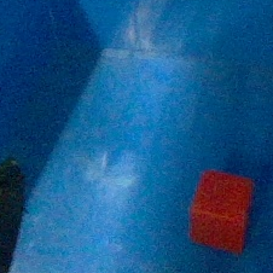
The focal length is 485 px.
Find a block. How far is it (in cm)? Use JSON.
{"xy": [221, 212], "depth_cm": 30.1}
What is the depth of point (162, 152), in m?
0.40
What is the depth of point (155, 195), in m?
0.36
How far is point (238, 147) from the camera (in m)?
0.40
